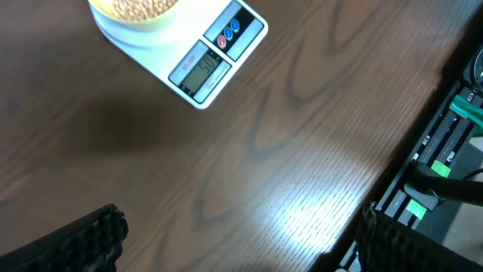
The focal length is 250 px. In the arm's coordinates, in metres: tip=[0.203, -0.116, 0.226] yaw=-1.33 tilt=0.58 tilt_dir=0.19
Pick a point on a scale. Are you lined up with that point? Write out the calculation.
Scale: at (192, 44)
Spot straight below the gripper: (235, 183)
Error right in the image ≈ -0.061 m
Error up in the image ≈ 0.179 m
Image right, in the arm's axes = (cos(yaw), sin(yaw)) = (cos(-1.33), sin(-1.33)) = (0.238, -0.971)
Image up, in the arm's axes = (-sin(yaw), cos(yaw)) = (0.971, 0.238)
Move = error right × image right + error up × image up = -0.061 × (0.238, -0.971) + 0.179 × (0.971, 0.238) = (0.159, 0.102) m
Goal = tip + move = (0.203, -0.116) + (0.159, 0.102) = (0.362, -0.014) m
Length of the move = √(0.159² + 0.102²) = 0.189 m
Lined up (within 0.02 m)? 0.189 ≥ 0.02, so no
